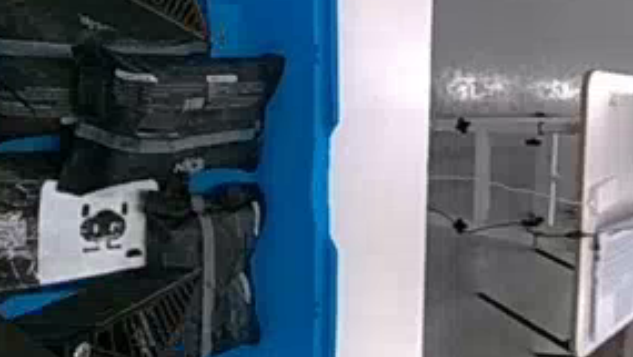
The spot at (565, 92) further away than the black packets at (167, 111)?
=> Yes.
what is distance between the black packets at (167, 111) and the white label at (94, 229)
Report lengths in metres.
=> 0.085 metres.
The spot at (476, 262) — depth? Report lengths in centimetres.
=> 191.8 centimetres.
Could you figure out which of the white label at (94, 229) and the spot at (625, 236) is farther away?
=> The spot at (625, 236).
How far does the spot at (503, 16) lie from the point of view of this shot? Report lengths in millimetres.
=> 1892 millimetres.
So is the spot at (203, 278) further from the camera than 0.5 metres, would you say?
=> No.
